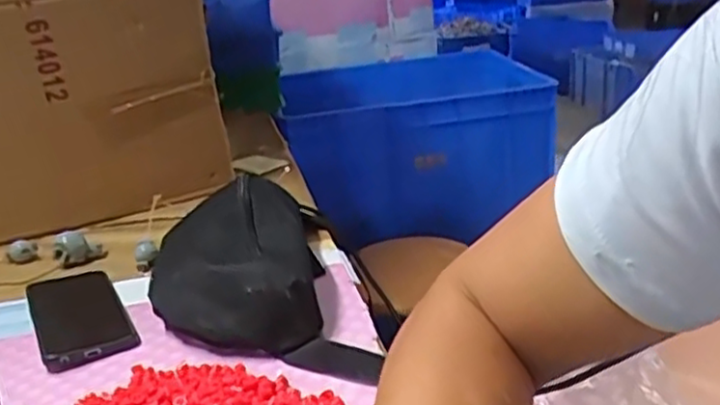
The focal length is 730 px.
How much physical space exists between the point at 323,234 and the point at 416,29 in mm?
1672

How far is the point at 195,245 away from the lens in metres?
0.669

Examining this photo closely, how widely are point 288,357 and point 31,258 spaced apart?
0.452 meters

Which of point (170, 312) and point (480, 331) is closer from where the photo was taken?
point (480, 331)

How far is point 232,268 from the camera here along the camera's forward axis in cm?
62.8

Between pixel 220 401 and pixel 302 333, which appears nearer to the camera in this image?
pixel 220 401

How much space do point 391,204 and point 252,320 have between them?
902 millimetres

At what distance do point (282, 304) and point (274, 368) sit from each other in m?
0.052

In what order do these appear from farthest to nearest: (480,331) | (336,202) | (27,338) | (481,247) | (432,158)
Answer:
(432,158) > (336,202) > (27,338) > (481,247) > (480,331)

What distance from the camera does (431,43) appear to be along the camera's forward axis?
2.500 m

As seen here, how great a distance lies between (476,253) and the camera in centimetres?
37.1

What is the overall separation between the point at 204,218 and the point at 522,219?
0.413 m

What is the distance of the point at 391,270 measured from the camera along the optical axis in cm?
144.8

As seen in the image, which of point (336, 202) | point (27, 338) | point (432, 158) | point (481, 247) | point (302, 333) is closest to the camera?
point (481, 247)

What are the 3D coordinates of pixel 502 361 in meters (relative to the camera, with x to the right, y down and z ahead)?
(0.064, 0.072, 0.330)

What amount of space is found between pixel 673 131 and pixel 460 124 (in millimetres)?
1358

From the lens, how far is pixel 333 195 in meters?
1.389

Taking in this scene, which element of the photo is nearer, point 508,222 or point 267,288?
point 508,222

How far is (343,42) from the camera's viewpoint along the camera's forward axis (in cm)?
230.0

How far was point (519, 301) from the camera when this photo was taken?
336 millimetres

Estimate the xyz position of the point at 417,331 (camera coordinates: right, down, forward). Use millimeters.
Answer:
(29, 64, 365)

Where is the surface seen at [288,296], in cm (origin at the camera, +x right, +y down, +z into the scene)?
(-5.9, 7.7, 59.6)

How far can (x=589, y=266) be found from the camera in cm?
30.5
